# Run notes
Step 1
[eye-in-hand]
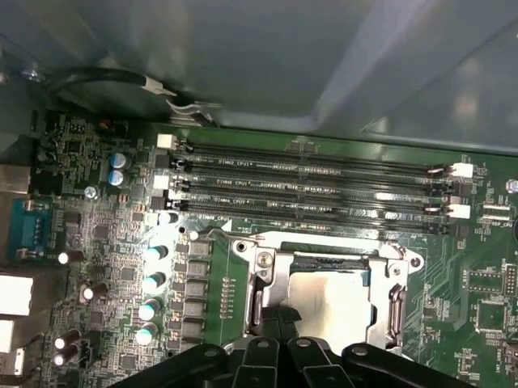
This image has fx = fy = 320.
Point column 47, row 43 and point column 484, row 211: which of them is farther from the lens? point column 484, row 211
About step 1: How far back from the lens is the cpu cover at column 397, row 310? 0.165 m
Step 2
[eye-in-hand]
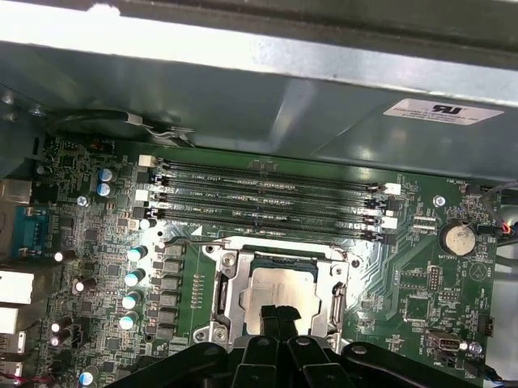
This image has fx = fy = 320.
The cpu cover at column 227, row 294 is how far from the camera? 0.198 m
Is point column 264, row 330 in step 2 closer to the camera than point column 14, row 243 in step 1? yes
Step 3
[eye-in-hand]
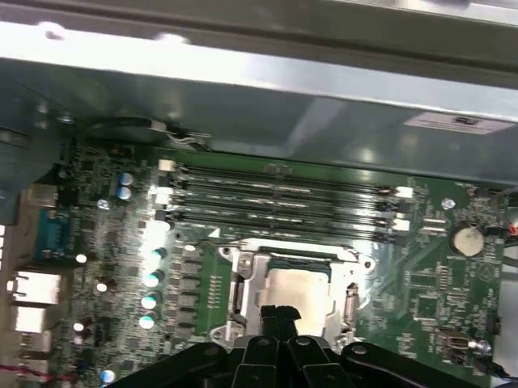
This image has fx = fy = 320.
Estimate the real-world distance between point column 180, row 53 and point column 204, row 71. 0.006 m
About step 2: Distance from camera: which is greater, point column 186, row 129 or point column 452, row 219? point column 452, row 219
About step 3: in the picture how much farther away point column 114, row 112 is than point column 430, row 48 0.083 m
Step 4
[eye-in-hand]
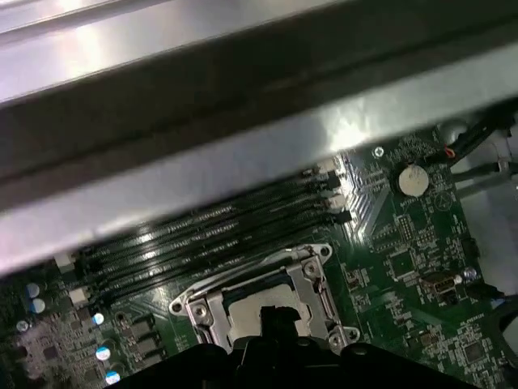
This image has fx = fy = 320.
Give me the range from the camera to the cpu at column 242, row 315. 0.185 m
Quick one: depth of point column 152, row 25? 0.207 m
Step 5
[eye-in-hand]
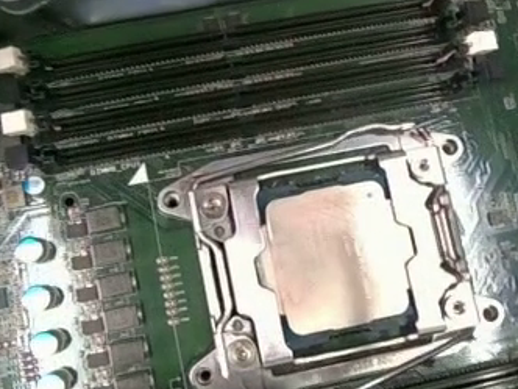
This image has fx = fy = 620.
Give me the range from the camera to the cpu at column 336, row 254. 0.193 m
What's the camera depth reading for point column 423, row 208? 0.198 m
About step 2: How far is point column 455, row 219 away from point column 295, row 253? 0.109 m
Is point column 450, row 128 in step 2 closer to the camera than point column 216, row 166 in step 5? yes
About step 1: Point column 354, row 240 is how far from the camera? 0.171 m
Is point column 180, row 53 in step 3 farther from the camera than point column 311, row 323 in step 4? no
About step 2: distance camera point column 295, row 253 0.203 m
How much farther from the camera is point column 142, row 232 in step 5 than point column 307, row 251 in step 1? 0.028 m
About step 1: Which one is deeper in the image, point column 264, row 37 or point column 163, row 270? point column 163, row 270
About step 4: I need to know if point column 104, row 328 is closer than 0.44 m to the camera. yes
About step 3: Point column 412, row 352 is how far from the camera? 0.216 m
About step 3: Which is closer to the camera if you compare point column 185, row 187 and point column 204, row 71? point column 204, row 71
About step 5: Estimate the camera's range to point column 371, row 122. 0.207 m
